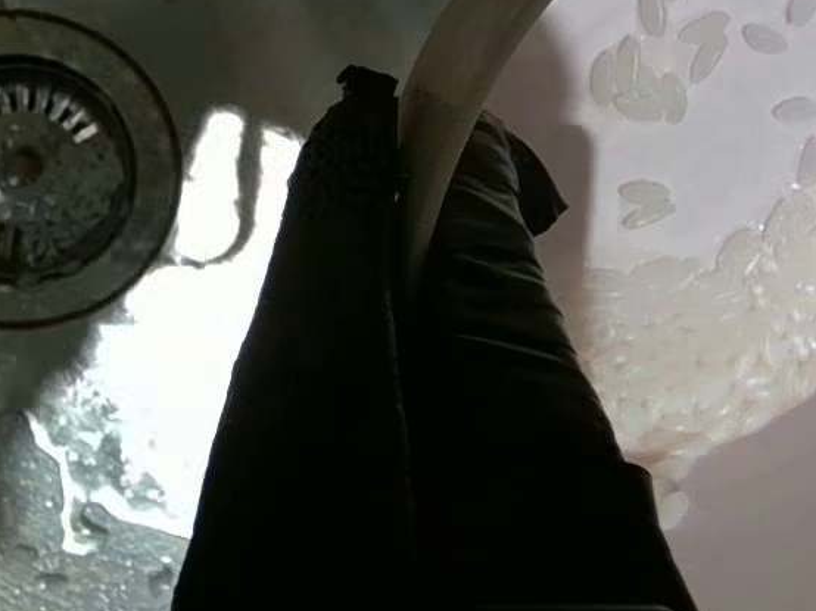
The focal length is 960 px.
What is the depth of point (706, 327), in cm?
17.4
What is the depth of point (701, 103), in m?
0.164
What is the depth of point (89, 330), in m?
0.355
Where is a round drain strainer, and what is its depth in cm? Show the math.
Pixel: (13, 156)
Edge pixels: (13, 13), (13, 324)
Size in pixels = 324 - 13 = 311 px
Real size ~ 11.1 cm
Distance = focal length * real size / size in pixels = 960 * 11.1 / 311 = 34.3 cm
